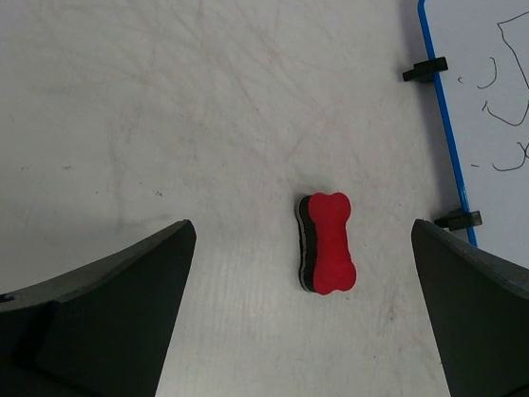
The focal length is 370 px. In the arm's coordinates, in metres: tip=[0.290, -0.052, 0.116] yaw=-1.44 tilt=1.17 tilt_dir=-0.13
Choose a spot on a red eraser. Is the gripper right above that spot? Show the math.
Red eraser: at (328, 270)
Spot straight below the gripper: (215, 241)
Error right in the picture ≈ 0.076 m
Error up in the picture ≈ -0.018 m
Picture right, in the arm's axes = (cos(yaw), sin(yaw)) = (cos(-1.44), sin(-1.44)) = (0.130, -0.991)
Picture up, in the arm's axes = (-sin(yaw), cos(yaw)) = (0.991, 0.130)
Move = error right · picture right + error up · picture up = 0.076 · (0.130, -0.991) + (-0.018) · (0.991, 0.130) = (-0.008, -0.078) m
Target = tip + move = (0.290, -0.052) + (-0.008, -0.078) = (0.282, -0.130) m
Length of the move = √((-0.008)² + (-0.078)²) = 0.078 m
Lined up (within 0.02 m)? 0.078 ≥ 0.02, so no
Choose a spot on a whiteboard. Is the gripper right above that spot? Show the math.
Whiteboard: at (519, 31)
Spot straight below the gripper: (215, 241)
Error right in the picture ≈ 0.258 m
Error up in the picture ≈ 0.200 m
Picture right, in the arm's axes = (cos(yaw), sin(yaw)) = (cos(-1.44), sin(-1.44)) = (0.130, -0.991)
Picture up, in the arm's axes = (-sin(yaw), cos(yaw)) = (0.991, 0.130)
Move = error right · picture right + error up · picture up = 0.258 · (0.130, -0.991) + 0.200 · (0.991, 0.130) = (0.232, -0.230) m
Target = tip + move = (0.290, -0.052) + (0.232, -0.230) = (0.522, -0.282) m
Length of the move = √(0.232² + (-0.230)²) = 0.327 m
Lined up (within 0.02 m)? 0.327 ≥ 0.02, so no
